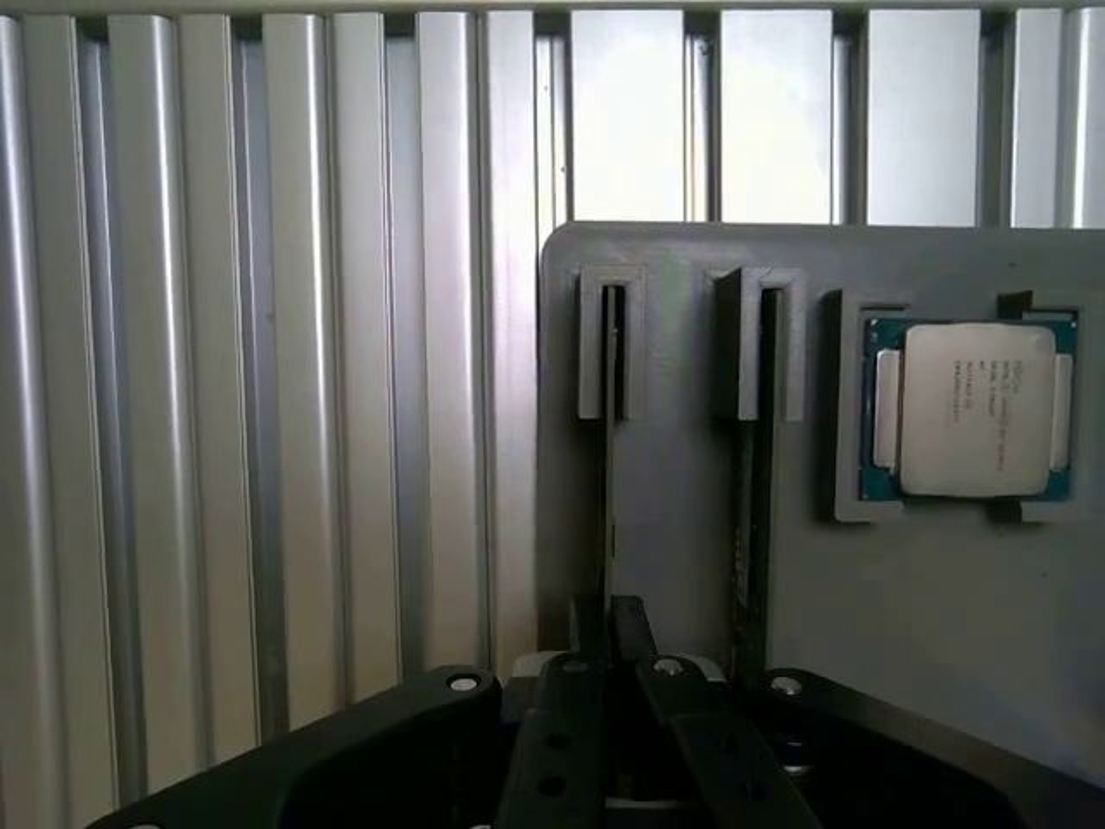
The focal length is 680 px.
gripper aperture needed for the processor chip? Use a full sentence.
In reality, the processor chip is 3.9 centimeters wide.
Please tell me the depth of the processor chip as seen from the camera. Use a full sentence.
Judging by eye, the processor chip is 16.5 centimeters from the camera.
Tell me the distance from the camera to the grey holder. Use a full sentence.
Judging by eye, the grey holder is 18.2 centimeters from the camera.
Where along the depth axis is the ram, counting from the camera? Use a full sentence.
The distance between the lens and the ram is 16.3 centimeters.
